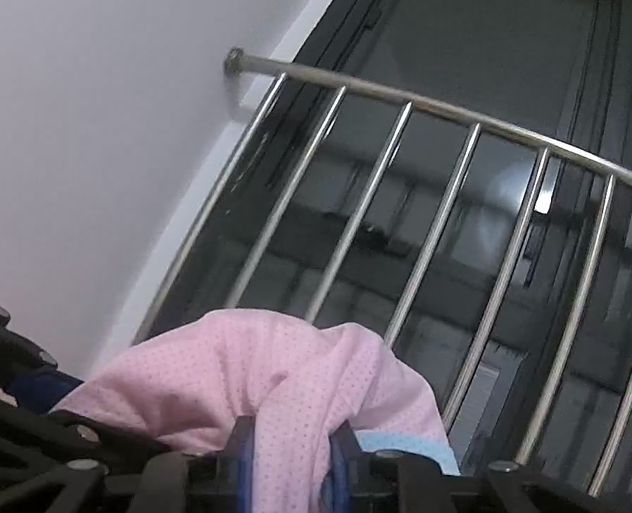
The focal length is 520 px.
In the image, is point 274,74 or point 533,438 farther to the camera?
point 274,74

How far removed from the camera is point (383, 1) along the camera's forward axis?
1.30 metres

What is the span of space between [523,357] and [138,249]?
2.470ft

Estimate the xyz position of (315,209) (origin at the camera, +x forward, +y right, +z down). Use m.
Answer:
(0.987, 0.000, -0.089)

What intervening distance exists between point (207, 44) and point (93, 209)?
41.3cm

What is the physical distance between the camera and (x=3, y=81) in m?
0.61

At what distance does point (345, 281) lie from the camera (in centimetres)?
94.9

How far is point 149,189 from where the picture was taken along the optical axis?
3.231 feet

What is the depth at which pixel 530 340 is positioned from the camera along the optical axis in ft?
2.73

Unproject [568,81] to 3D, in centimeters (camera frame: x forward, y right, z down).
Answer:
(105.5, 57.5, -41.1)

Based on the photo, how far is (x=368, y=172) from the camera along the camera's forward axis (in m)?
0.98

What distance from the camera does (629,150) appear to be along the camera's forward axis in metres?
0.94

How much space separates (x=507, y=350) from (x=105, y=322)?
75.6 centimetres

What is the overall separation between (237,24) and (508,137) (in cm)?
61.3

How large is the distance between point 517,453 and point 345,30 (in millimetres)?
1042

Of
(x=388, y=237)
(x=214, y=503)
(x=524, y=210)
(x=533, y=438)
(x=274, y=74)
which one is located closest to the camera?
(x=214, y=503)

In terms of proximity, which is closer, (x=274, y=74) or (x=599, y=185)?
(x=599, y=185)

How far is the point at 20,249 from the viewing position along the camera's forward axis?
731 mm

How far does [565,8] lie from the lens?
3.782 ft

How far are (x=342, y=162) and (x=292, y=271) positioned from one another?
230mm

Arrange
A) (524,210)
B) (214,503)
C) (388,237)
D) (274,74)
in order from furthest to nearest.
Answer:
(274,74) > (388,237) > (524,210) > (214,503)

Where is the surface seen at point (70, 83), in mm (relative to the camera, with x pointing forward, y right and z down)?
(722, -376, -278)
